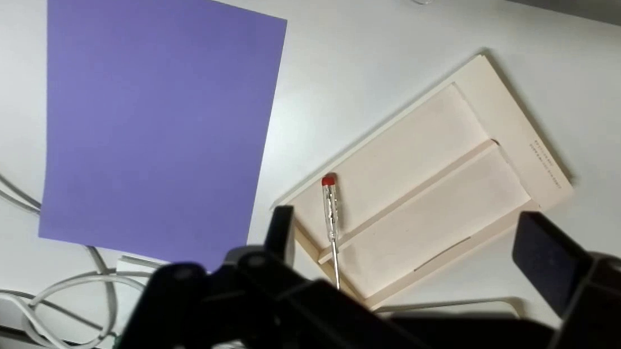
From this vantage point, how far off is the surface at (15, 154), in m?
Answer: Roughly 0.522 meters from the viewpoint.
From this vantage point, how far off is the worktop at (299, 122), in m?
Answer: Roughly 0.473 meters from the viewpoint.
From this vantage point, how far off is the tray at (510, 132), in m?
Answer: Roughly 0.420 meters from the viewpoint.
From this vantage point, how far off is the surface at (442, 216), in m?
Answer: Roughly 0.481 meters from the viewpoint.
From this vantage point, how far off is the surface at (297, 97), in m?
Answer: Roughly 0.464 meters from the viewpoint.
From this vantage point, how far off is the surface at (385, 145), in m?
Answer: Roughly 0.465 meters from the viewpoint.
